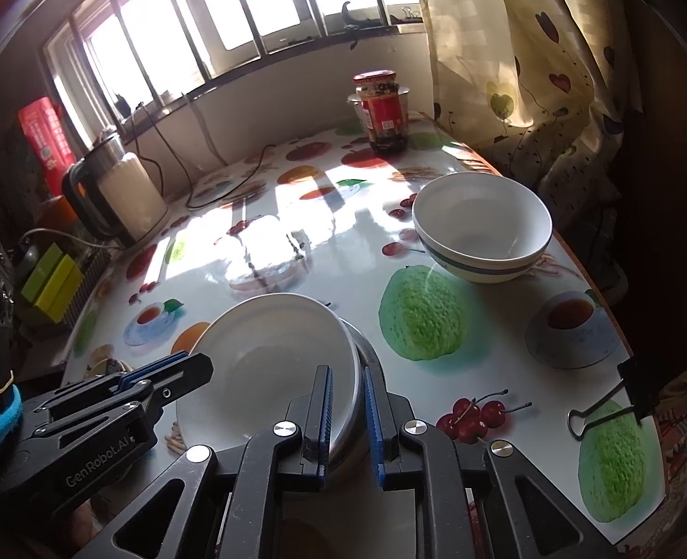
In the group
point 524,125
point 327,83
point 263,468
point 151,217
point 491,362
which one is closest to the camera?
point 263,468

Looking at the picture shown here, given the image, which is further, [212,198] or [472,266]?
[212,198]

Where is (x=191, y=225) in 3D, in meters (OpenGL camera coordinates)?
(-0.264, 0.098, -0.435)

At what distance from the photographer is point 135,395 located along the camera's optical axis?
0.09 meters

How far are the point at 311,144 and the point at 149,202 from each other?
0.35 meters

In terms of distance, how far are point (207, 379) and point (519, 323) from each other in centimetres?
21.7

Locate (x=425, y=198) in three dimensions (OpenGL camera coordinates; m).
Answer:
(0.067, 0.068, -0.219)

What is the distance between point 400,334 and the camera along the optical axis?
0.677ft

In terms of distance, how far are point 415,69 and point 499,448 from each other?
702 millimetres

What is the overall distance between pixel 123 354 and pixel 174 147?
534 millimetres

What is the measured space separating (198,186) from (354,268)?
521mm

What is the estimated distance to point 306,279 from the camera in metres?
0.27

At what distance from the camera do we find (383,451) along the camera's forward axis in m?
0.06

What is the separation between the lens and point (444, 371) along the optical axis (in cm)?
17.7

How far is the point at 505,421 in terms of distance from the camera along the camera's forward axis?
0.14 m

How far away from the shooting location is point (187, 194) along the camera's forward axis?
57.0 centimetres

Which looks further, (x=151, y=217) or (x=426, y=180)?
(x=151, y=217)

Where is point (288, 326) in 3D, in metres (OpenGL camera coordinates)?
(-0.032, -0.027, -0.159)

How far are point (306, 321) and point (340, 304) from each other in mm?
88

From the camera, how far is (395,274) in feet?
0.81

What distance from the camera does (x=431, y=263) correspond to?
244mm

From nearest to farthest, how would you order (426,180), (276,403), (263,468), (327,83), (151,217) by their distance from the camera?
(263,468)
(276,403)
(426,180)
(151,217)
(327,83)
